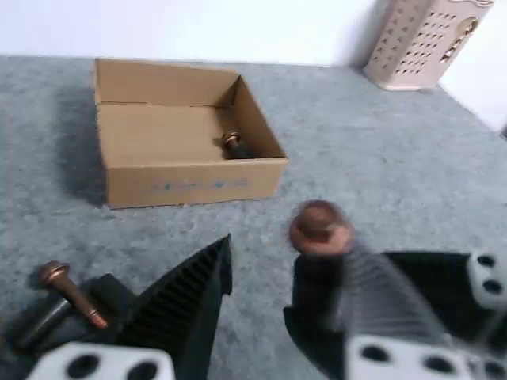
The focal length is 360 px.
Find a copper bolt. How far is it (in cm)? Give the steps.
Position in the image: (321, 231)
Edges: (322, 200), (322, 255)
Apparent size = 255 - 200 = 55 px
Actual size ≈ 1.8 cm
Distance from the camera = focal length × actual size / apparent size = 360 × 1.8 / 55 = 11.8 cm
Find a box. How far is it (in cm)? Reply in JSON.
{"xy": [164, 115], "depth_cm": 36.8}
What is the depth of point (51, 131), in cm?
31.7
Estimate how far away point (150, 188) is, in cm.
28.3
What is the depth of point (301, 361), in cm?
24.0
